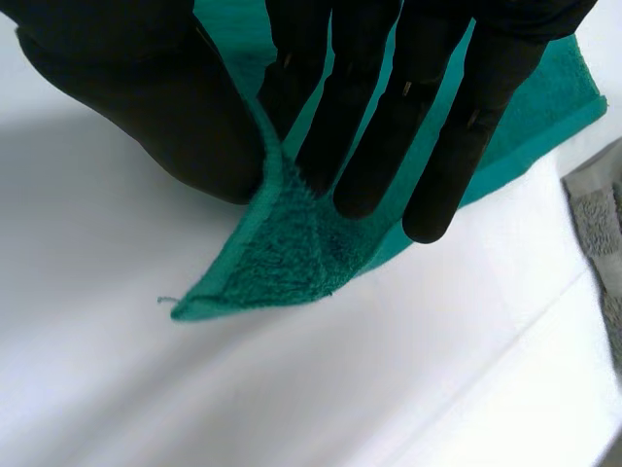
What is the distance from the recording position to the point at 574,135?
31.3 cm

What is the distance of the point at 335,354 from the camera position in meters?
0.20

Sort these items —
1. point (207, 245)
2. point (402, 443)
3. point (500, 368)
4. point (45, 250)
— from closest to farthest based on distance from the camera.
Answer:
point (45, 250)
point (207, 245)
point (402, 443)
point (500, 368)

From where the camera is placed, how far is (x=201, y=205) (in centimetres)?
17.1

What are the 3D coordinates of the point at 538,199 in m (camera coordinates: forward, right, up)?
(0.284, 0.173, 0.023)

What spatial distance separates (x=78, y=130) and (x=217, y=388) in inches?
4.81

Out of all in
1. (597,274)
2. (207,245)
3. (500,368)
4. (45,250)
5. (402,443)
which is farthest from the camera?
(597,274)

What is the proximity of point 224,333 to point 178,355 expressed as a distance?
0.83 inches

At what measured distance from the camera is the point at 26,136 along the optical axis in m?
0.14

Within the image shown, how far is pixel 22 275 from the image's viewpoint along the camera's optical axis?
14.0 cm

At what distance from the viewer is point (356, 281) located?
0.674 feet

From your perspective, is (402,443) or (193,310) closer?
(193,310)

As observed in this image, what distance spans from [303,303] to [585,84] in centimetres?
31.5

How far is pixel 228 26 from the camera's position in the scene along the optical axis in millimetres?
182

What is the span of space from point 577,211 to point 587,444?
0.17m

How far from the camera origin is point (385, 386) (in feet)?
0.68

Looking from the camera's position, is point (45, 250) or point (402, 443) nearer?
point (45, 250)

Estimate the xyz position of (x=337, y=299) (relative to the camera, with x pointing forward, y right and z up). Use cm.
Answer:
(19.9, 1.6, -3.6)

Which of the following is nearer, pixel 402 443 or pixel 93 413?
pixel 93 413

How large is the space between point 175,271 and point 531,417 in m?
0.26

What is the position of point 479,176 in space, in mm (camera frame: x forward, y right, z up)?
(257, 116, 36)

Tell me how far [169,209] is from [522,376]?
9.93 inches

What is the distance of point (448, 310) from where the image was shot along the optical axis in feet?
0.77
